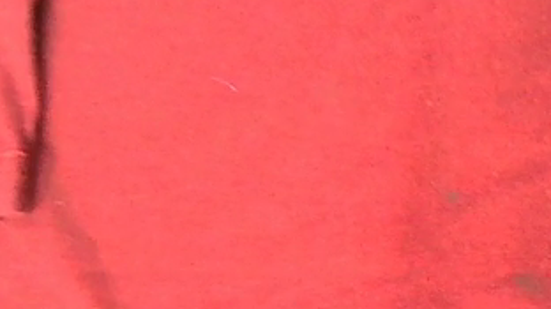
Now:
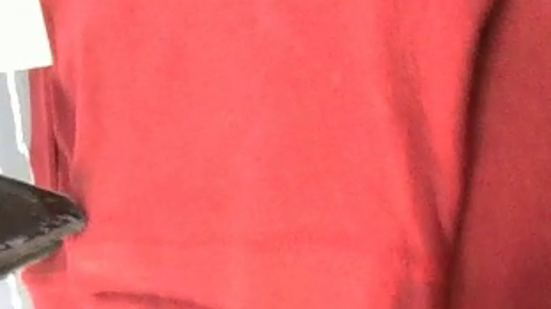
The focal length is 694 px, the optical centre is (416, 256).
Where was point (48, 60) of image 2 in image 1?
out of view
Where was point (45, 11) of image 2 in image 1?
out of view
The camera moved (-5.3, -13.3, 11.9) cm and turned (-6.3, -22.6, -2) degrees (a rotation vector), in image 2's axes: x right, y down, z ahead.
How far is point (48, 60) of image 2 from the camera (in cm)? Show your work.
Match in image 1: out of view, so can't triangulate
Depth by eye ≈ 26.7 cm
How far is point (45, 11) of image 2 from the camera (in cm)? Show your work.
Match in image 1: out of view, so can't triangulate
Depth by eye ≈ 25.9 cm
